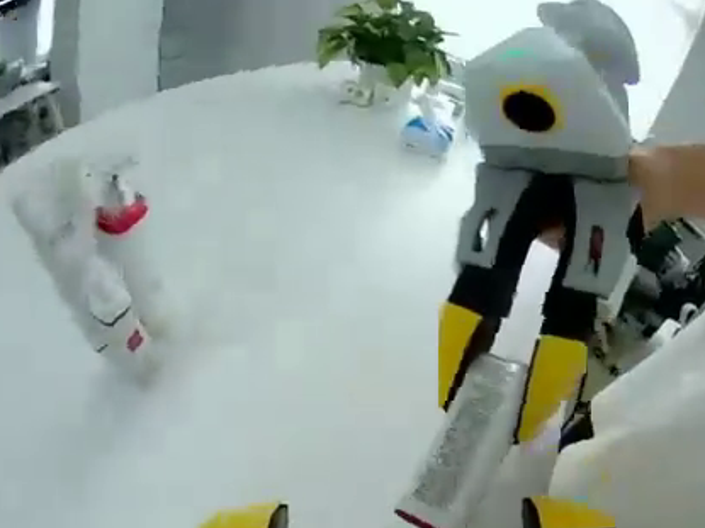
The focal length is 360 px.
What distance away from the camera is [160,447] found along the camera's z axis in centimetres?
21.8

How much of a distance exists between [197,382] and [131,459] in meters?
0.087

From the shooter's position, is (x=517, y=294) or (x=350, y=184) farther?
(x=350, y=184)

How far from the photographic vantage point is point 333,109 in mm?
882

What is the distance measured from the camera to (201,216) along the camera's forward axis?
0.437 meters

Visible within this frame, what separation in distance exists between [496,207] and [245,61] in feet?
9.977

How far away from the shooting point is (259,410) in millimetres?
260

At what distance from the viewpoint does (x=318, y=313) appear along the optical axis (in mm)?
347

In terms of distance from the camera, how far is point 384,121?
2.879ft

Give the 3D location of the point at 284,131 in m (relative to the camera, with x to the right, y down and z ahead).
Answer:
(-0.144, -0.278, 0.702)

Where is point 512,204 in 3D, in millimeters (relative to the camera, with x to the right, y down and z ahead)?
(77, -32, 163)

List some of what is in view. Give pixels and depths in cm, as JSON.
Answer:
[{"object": "white table", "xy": [282, 303], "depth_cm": 35.0}]

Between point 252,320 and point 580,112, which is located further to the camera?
point 252,320

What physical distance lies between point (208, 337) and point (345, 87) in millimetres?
848

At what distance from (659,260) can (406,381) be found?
5.246ft

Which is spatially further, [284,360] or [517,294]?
[517,294]

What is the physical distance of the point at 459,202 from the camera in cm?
59.7

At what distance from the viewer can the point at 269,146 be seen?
630 mm
